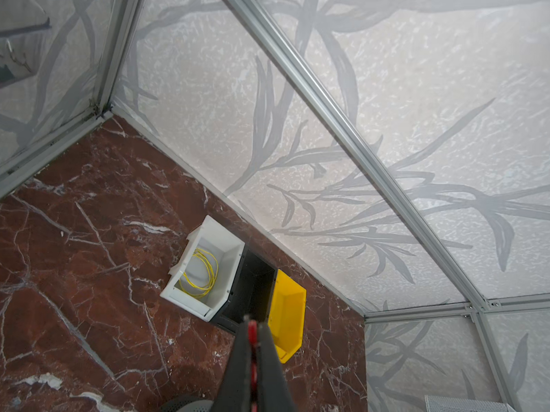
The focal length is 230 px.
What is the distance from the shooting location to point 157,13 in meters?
0.419

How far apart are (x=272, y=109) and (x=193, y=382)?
0.563 meters

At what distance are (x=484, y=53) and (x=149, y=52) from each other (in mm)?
608

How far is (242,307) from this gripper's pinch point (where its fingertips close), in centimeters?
54.7

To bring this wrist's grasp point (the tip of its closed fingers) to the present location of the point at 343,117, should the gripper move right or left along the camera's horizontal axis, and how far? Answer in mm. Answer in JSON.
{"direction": "right", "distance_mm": 143}

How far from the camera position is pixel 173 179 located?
594 millimetres

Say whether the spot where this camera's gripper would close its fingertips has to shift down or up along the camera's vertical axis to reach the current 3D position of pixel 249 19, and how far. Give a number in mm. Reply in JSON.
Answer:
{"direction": "up", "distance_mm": 340}

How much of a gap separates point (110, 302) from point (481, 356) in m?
1.034

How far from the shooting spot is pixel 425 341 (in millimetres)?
886

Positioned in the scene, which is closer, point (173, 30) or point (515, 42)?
point (515, 42)

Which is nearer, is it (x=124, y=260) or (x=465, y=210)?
(x=124, y=260)

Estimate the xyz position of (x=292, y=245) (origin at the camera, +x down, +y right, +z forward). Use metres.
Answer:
(0.134, 0.058, 0.840)

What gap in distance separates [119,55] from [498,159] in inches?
31.76

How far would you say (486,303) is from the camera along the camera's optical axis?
80.2 centimetres

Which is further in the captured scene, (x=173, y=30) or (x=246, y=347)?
(x=173, y=30)

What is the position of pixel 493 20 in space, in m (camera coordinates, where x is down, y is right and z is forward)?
(-0.255, 0.318, 0.371)

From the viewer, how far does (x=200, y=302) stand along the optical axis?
1.576 ft

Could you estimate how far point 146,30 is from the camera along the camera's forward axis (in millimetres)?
442

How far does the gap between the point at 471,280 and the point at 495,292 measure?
3.43 inches

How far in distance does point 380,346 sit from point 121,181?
1.073 metres

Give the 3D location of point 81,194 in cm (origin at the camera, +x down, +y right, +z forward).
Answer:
(-2.2, -38.9, 43.0)

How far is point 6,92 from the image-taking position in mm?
312

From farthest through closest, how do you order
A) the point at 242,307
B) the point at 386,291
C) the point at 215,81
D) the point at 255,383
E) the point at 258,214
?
the point at 386,291 > the point at 258,214 > the point at 242,307 > the point at 215,81 > the point at 255,383

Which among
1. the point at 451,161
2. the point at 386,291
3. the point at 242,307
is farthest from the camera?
the point at 386,291

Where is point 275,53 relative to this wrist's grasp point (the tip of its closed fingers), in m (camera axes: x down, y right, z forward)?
(-0.300, 0.009, 0.311)

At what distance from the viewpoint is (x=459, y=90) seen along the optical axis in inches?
17.21

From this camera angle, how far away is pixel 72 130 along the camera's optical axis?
0.473 metres
